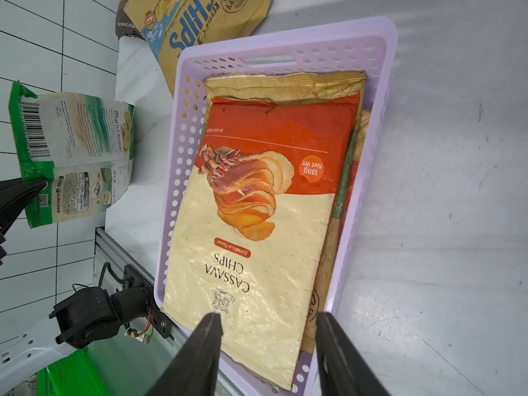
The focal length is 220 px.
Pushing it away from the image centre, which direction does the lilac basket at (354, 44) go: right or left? right
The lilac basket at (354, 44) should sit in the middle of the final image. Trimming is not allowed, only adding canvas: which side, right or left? right
